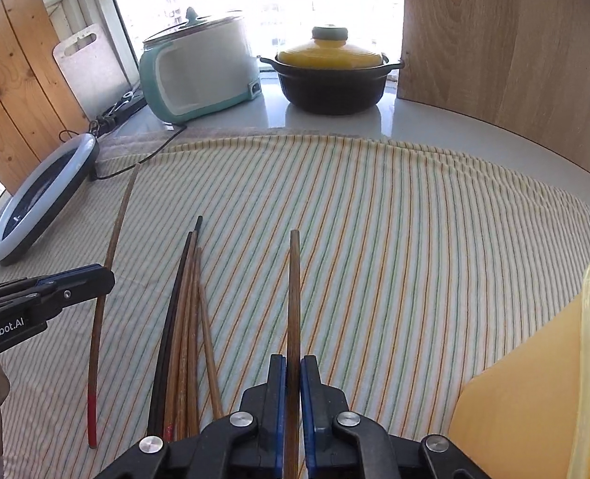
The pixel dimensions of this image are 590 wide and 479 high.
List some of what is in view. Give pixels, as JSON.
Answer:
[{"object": "yellow container", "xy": [577, 406]}]

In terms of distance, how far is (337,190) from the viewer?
0.271 meters

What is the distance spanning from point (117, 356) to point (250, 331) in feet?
0.370

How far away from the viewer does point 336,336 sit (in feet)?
0.608

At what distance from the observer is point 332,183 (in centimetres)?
27.7

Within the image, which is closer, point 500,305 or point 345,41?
point 500,305

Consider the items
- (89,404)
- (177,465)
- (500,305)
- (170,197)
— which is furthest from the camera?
(170,197)

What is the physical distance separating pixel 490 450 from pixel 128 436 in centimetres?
22.4

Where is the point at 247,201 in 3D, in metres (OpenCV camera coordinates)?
(-0.045, -0.037, 0.271)

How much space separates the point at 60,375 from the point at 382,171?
1.206 ft

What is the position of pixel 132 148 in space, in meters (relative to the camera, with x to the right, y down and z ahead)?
(-0.244, -0.149, 0.378)

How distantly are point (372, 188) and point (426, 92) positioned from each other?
0.263 m

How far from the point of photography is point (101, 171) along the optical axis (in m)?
0.346

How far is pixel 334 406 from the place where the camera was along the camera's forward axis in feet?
0.257

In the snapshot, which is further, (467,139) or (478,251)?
(467,139)

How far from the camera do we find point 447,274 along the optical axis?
207 mm

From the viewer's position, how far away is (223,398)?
16.3 cm

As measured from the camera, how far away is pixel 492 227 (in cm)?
23.3
